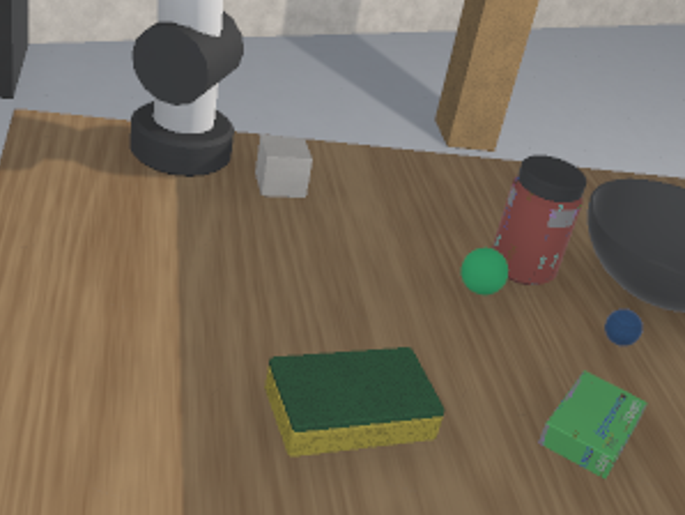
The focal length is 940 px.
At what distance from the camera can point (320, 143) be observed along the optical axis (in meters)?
0.962

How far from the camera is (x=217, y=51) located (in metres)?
0.813

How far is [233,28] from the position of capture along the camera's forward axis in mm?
846

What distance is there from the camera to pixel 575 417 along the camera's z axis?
64.1 cm

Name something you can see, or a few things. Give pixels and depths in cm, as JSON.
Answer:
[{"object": "bowl", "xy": [676, 244], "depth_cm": 88.9}, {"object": "jar", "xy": [539, 219], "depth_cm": 76.8}, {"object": "box", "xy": [594, 424], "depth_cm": 63.8}]

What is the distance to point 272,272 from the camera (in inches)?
29.92

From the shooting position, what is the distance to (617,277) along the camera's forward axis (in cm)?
79.7
